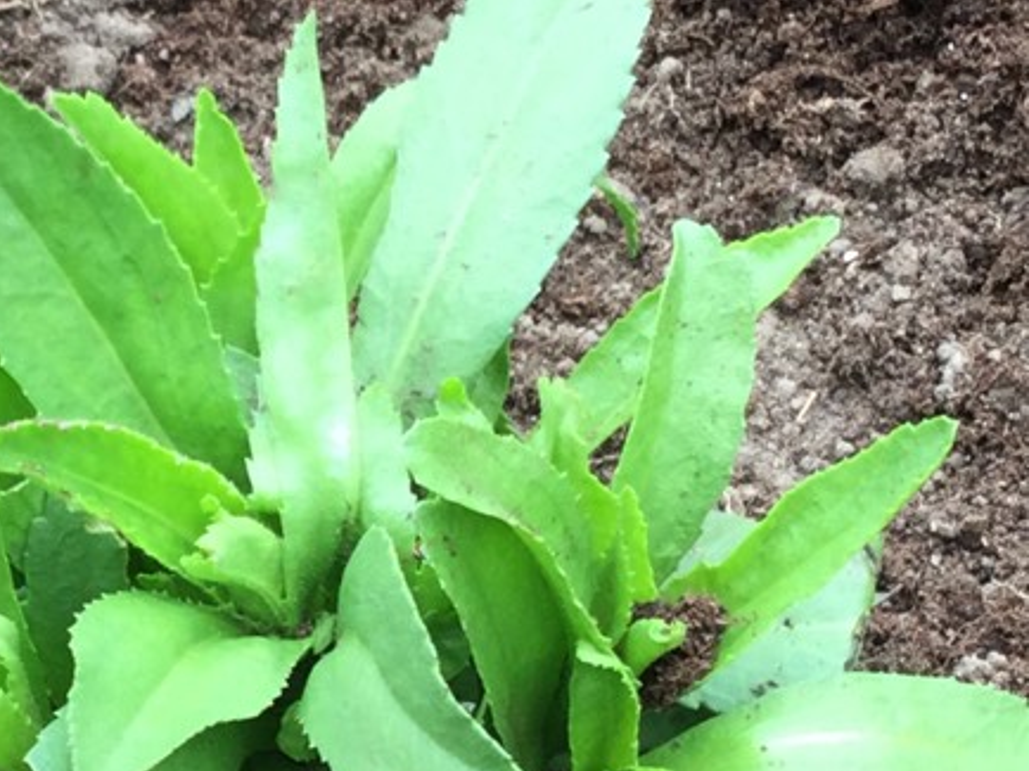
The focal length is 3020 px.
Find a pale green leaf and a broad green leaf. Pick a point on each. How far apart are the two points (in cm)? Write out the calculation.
Pale green leaf: pixel (503, 145), depth: about 48.7 cm
Broad green leaf: pixel (304, 340), depth: about 45.7 cm
Gap in the image plane: about 4.8 cm
Depth gap = 48.7 - 45.7 = 3.0 cm
Straight-line distance = sqrt(gap in the image plane^2 + depth gap^2) = sqrt(4.8^2 + 3.0^2) = 5.7 cm
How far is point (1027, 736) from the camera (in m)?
0.448
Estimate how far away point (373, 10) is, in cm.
59.7
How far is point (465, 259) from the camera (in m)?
0.487
